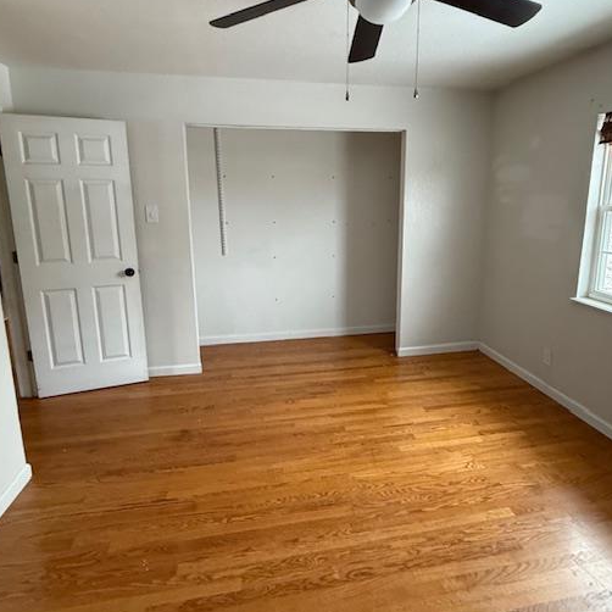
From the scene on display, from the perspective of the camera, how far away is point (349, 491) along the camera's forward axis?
202cm

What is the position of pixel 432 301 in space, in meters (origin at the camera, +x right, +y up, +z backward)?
(1.18, 0.05, -3.55)

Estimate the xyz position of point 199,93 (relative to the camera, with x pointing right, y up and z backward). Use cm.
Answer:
(-80, 162, -291)

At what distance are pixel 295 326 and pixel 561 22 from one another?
10.7 ft

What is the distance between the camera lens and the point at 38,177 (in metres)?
2.76

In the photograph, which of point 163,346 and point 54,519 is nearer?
point 54,519

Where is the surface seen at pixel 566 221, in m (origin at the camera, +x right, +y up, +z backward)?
(1.80, 0.59, -2.52)

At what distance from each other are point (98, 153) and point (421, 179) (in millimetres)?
2507

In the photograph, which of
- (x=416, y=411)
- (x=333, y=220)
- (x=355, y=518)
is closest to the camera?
(x=355, y=518)

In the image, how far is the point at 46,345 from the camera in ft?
9.94

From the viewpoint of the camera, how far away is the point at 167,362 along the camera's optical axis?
3.41 metres

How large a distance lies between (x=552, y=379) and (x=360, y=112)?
8.36ft

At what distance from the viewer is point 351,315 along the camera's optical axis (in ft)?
14.1

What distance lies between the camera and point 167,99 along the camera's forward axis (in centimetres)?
291

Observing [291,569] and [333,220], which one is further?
[333,220]

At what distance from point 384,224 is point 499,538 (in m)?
3.02

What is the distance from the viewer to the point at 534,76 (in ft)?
8.69

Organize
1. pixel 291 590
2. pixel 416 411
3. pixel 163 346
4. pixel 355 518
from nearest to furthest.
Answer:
1. pixel 291 590
2. pixel 355 518
3. pixel 416 411
4. pixel 163 346

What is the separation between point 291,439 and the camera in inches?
97.7

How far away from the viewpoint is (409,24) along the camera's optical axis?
1907mm

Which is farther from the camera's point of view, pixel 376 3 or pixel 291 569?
pixel 291 569

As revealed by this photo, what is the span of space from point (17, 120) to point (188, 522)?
8.85ft

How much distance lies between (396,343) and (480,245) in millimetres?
1199
